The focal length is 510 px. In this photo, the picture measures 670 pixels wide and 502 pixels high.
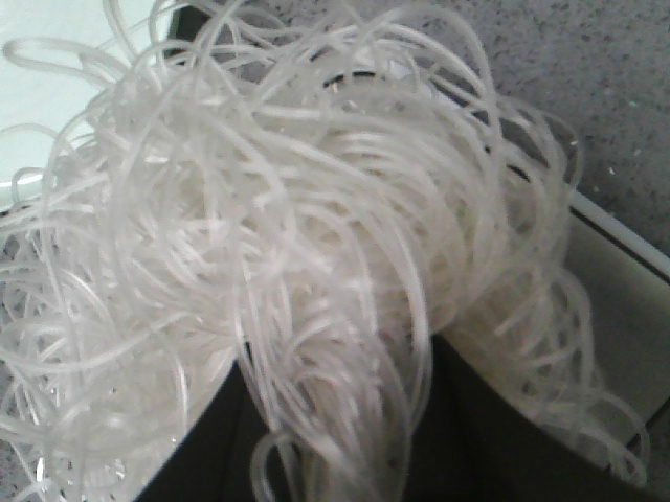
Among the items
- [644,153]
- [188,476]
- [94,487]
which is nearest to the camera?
[188,476]

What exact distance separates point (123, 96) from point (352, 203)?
67mm

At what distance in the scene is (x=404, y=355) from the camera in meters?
0.103

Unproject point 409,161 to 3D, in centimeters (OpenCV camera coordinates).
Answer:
(1.8, -1.7, 11.6)

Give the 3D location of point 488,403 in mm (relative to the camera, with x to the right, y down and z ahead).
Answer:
(26, 27, 86)

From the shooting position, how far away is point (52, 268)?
14.0 cm

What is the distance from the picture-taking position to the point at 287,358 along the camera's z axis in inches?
3.92

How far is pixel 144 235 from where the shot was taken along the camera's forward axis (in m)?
0.118

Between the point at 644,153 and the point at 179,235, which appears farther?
the point at 644,153

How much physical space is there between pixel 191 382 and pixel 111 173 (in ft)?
0.175

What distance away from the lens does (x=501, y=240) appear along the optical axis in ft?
0.395

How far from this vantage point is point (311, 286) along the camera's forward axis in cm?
10.7

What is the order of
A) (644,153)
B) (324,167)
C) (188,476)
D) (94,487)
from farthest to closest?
(644,153) → (94,487) → (324,167) → (188,476)

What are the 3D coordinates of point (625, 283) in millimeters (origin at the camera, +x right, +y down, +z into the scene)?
(82, 13, 145)

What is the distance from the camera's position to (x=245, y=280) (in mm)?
109

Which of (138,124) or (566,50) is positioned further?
(566,50)

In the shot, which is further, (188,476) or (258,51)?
(258,51)

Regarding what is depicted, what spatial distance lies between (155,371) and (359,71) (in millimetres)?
106

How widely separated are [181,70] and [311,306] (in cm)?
7.0

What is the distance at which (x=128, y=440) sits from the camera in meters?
0.129

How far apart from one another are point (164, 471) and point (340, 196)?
2.40 inches

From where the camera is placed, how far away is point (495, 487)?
0.070 metres

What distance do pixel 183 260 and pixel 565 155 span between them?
13.7 centimetres
